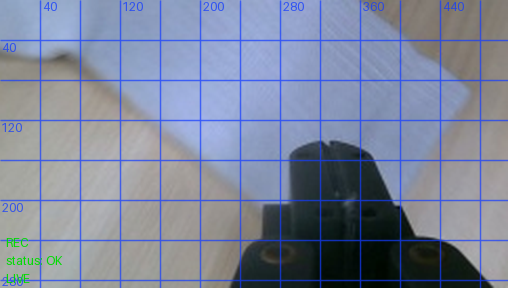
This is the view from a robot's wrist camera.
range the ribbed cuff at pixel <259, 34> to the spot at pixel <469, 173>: 0.082 m
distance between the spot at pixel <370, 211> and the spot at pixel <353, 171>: 0.015 m
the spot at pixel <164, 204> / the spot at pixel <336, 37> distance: 0.076 m
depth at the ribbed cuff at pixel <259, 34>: 0.144 m
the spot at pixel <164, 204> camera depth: 0.130 m
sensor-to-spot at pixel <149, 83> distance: 0.136 m
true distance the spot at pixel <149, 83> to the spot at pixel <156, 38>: 0.014 m
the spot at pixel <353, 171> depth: 0.093 m
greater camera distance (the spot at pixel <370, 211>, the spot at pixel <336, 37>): The spot at pixel <336, 37>
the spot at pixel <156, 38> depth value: 0.139 m
